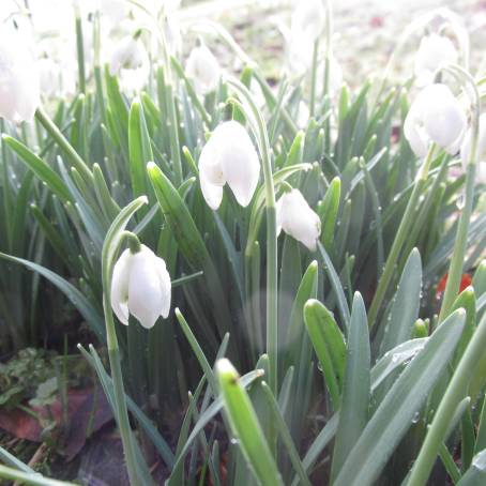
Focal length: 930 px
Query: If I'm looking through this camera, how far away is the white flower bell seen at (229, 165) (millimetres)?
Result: 241
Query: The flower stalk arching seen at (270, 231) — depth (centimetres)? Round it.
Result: 25
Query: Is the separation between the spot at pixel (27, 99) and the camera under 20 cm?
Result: No
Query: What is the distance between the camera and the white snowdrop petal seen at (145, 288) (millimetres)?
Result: 236
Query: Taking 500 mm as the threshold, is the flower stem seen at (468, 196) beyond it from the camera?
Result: No
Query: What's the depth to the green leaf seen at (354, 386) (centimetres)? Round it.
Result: 25
